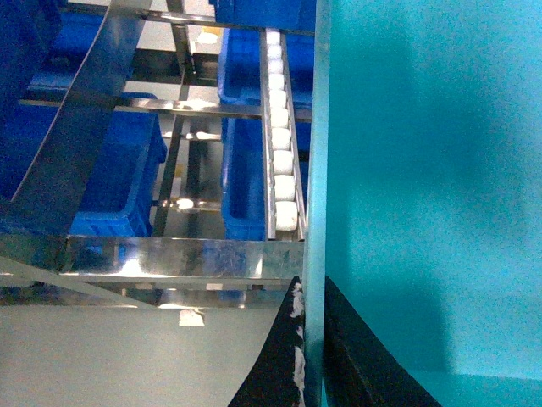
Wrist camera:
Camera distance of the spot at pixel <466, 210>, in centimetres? 17.7 cm.
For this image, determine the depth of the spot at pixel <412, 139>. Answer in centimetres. 18.4 cm.
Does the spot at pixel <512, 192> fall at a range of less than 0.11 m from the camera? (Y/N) N.
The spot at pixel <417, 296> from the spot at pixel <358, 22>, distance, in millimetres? 156 mm.
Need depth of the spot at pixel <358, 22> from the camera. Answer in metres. 0.196 m.
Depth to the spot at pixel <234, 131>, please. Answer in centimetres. 72.8 cm.
